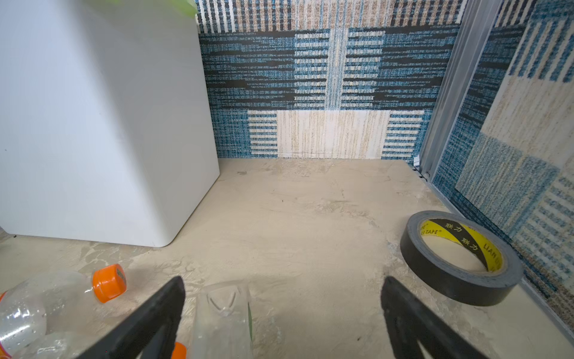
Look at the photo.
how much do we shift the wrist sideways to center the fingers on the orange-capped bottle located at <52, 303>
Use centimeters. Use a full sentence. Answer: Measured sideways from the fingers, the position of the orange-capped bottle located at <52, 303> is 25.0 centimeters to the left.
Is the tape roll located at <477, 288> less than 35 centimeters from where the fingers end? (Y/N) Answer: Y
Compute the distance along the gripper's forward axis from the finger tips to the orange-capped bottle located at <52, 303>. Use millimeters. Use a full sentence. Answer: The remaining forward travel before the fingers are even with the orange-capped bottle located at <52, 303> is 80 millimeters.
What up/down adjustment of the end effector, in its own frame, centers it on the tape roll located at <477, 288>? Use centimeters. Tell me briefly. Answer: Move 9.3 centimeters down.
